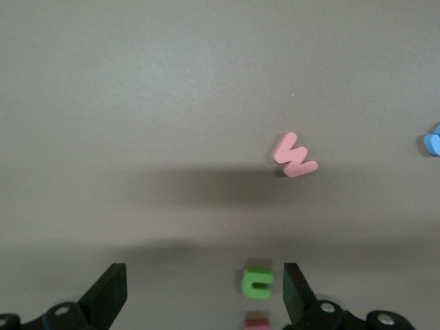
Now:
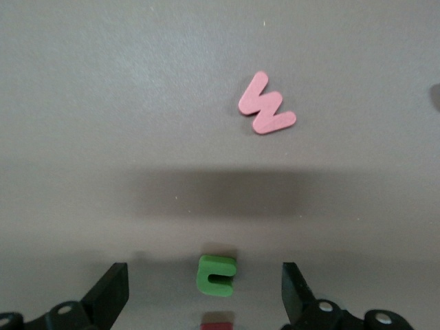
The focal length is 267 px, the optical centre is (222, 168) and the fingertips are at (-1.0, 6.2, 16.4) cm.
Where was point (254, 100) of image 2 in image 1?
[286, 153]
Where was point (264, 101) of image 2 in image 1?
[294, 154]
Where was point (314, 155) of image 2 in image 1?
[331, 191]
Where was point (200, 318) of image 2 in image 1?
[244, 316]
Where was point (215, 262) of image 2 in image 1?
[257, 273]
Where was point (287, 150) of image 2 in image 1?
[310, 187]
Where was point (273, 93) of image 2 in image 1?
[301, 148]
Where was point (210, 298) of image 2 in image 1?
[252, 300]
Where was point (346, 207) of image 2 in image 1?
[354, 229]
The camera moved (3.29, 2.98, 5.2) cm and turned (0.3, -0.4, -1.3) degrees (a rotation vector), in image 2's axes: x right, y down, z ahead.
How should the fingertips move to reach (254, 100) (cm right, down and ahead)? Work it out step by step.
In image 1: (286, 153)
Lens distortion: small
Without the rotation = (286, 153) rotated by (-0.3, 0.4, 1.3) degrees = (288, 156)
Shift in y = 156 - 100 = 56 px
Pixels from centre = 156 - 168 = -12 px
Depth = (focal length * move down - pixels from centre * move ahead) / shift = (267 * 2.98 - (-12) * 5.2) / 56 = (795.66 - (-62.4)) / 56 = 858.06 / 56 = 15.3 cm
Right of the camera = (x - centre x) * depth / focal length = (254 - 222) * 15.3 / 267 = 1.8 cm
Down from the camera = (y - centre y) * depth / focal length = (100 - 168) * 15.3 / 267 = -3.9 cm
From the fingertips = (right, down, depth) - fingertips = (1.8, -3.9, 15.3) - (-1.0, 6.2, 16.4) = (2.8, -10.1, -1.1) cm
Would closing now pinch that exact spot? no
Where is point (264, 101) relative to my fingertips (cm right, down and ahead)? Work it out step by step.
In image 1: (294, 154)
Lens distortion: small
Without the rotation = (294, 154) rotated by (-0.3, 0.4, 1.3) degrees = (296, 157)
Shift in y = 157 - 101 = 56 px
Pixels from centre = 157 - 168 = -11 px
Depth = (focal length * move down - pixels from centre * move ahead) / shift = (267 * 2.98 - (-11) * 5.2) / 56 = (795.66 - (-57.2)) / 56 = 852.86 / 56 = 15.2 cm
Right of the camera = (x - centre x) * depth / focal length = (264 - 222) * 15.2 / 267 = 2.4 cm
Down from the camera = (y - centre y) * depth / focal length = (101 - 168) * 15.2 / 267 = -3.8 cm
From the fingertips = (right, down, depth) - fingertips = (2.4, -3.8, 15.2) - (-1.0, 6.2, 16.4) = (3.4, -10.0, -1.2) cm
Would closing now pinch that exact spot? no
